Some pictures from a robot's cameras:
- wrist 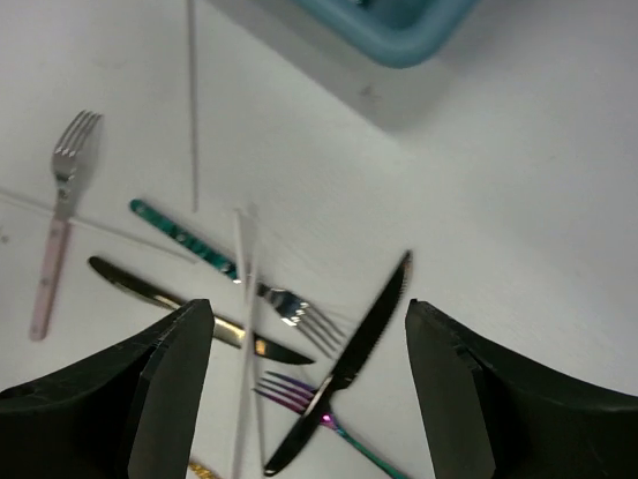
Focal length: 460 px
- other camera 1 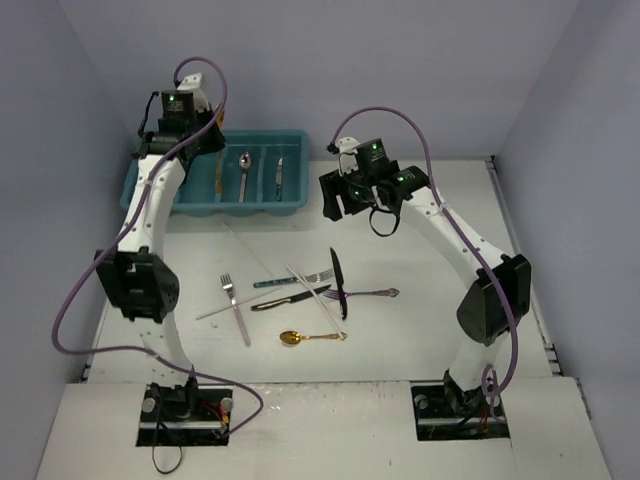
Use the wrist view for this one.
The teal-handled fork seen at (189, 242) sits three hundred seventy-four millimetres from the camera.
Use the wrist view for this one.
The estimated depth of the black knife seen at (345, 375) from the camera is three hundred fifty-eight millimetres.
